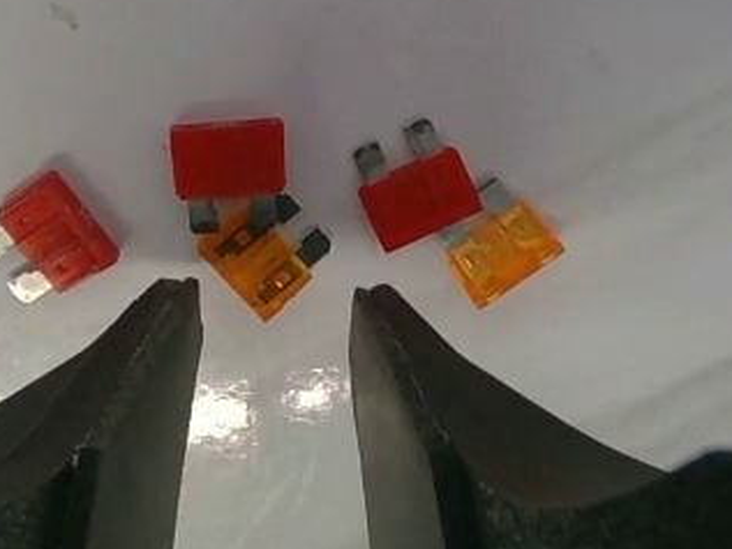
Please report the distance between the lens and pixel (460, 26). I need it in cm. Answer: 15.0 cm
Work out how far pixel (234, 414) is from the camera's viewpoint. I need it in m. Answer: 0.172 m
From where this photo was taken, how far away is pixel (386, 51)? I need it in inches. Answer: 5.9 in
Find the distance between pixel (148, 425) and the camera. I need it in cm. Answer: 9.8 cm
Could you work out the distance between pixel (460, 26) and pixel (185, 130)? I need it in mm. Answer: 49 mm
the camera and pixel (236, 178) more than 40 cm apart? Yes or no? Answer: No
